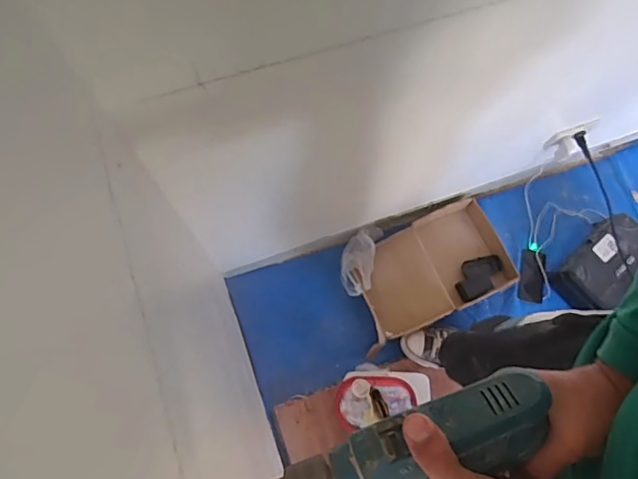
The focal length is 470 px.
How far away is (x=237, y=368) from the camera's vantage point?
117.8 centimetres

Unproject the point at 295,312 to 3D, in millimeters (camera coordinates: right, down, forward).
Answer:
(-63, 195, 1272)

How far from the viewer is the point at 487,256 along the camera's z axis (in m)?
1.328

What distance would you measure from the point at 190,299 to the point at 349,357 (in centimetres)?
44.0

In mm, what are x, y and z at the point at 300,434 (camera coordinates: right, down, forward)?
(-45, 477, 1157)

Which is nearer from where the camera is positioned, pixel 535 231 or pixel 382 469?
pixel 382 469

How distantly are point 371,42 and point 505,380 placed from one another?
37.0 centimetres

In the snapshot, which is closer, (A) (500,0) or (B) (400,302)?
(A) (500,0)

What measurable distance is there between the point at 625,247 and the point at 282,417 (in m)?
0.997

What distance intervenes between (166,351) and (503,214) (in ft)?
3.289

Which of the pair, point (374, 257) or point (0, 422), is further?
point (374, 257)

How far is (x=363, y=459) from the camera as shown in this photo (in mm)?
353

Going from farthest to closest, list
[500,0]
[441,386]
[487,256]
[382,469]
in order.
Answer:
1. [487,256]
2. [441,386]
3. [500,0]
4. [382,469]

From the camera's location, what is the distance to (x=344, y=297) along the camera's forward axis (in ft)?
4.257

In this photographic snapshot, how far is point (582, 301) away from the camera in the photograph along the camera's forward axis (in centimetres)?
120.4

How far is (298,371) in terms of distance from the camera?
1232mm

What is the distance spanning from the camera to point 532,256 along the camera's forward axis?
137.3cm

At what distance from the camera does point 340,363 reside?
1.250 m

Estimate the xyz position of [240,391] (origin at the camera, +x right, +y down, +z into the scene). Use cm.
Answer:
(-19.3, 37.3, 115.8)

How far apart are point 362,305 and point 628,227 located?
29.02 inches

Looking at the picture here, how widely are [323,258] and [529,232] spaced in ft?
1.979

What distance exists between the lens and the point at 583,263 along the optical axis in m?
1.213

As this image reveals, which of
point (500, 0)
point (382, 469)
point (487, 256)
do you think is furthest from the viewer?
point (487, 256)
